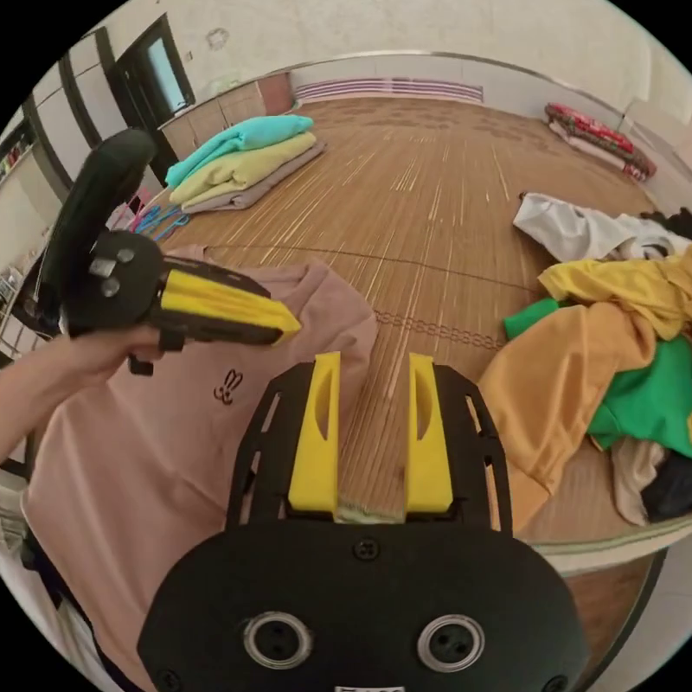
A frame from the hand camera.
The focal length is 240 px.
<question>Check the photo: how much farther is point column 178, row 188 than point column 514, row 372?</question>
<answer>10.2in</answer>
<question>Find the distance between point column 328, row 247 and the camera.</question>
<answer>12.6in</answer>
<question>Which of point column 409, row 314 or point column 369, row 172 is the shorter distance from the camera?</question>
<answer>point column 409, row 314</answer>
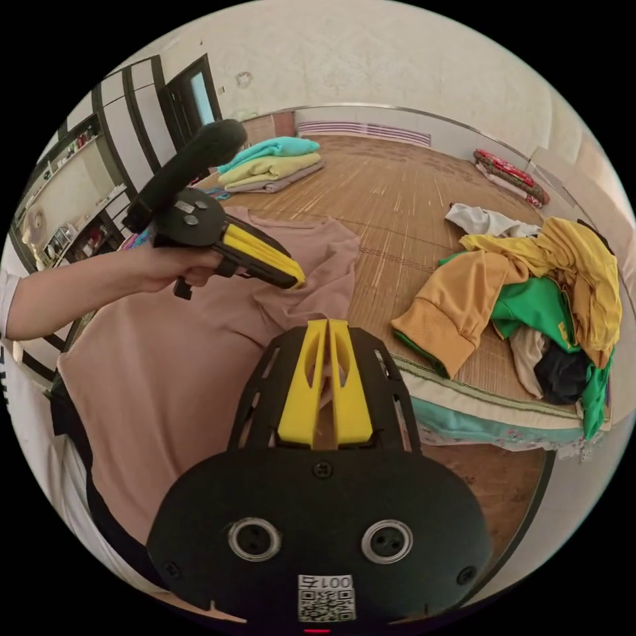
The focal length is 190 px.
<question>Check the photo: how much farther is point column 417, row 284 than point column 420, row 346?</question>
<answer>2.6in</answer>
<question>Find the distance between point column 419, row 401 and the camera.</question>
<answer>7.5in</answer>
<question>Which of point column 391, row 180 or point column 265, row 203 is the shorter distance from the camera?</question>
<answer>point column 265, row 203</answer>
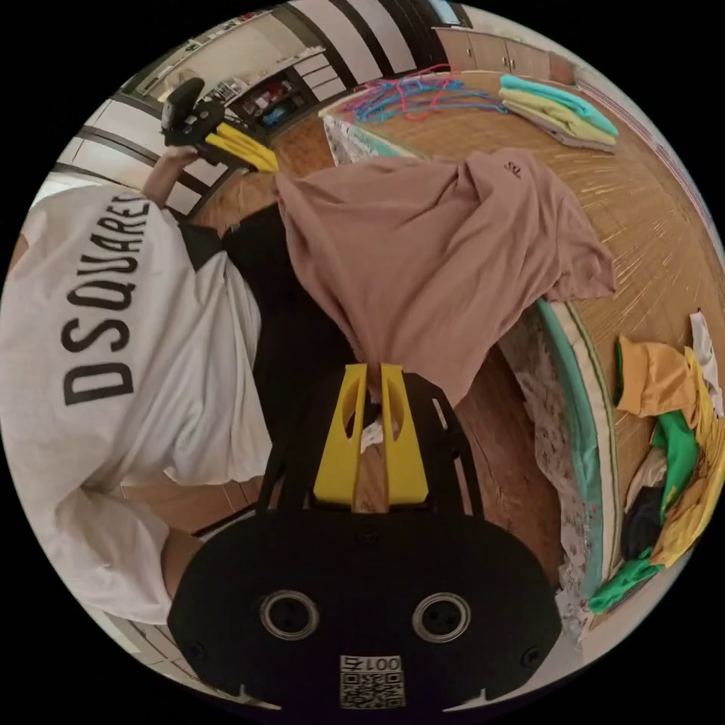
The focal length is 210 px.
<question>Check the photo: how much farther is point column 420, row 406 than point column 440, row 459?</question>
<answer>0.8in</answer>
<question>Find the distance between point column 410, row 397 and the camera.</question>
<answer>3.6in</answer>
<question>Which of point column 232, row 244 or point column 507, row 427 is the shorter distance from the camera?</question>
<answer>point column 232, row 244</answer>
